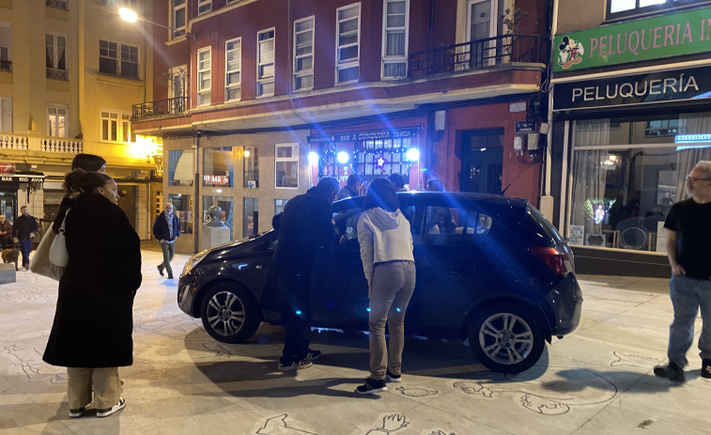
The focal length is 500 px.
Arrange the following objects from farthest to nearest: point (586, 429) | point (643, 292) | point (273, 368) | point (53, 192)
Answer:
point (53, 192), point (643, 292), point (273, 368), point (586, 429)

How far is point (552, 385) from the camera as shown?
455cm

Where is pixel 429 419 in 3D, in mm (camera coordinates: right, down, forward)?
(573, 1560, 3824)

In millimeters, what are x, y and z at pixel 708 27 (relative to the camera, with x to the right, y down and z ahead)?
(6341, -3407, 8891)

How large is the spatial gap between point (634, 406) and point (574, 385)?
539 mm

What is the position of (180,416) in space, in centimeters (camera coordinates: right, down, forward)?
(-136, 155, 384)

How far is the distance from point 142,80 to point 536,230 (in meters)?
25.2

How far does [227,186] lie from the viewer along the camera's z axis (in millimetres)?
18219

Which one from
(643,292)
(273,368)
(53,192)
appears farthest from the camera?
(53,192)

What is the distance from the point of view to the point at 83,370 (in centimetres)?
371

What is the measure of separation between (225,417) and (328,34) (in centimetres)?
1220

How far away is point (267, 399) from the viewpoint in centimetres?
416

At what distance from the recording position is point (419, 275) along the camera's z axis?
16.3 feet

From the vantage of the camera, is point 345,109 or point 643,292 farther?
point 345,109

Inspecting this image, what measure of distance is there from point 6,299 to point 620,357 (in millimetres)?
9380

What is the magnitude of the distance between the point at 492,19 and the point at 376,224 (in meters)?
9.13

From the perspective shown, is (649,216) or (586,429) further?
(649,216)

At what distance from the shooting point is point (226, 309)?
5.70 meters

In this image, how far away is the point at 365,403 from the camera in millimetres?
4094

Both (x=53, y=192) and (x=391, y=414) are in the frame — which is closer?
(x=391, y=414)

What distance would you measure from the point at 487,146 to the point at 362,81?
3.65 m

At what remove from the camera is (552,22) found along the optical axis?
10656 millimetres

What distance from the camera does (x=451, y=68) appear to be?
11906mm
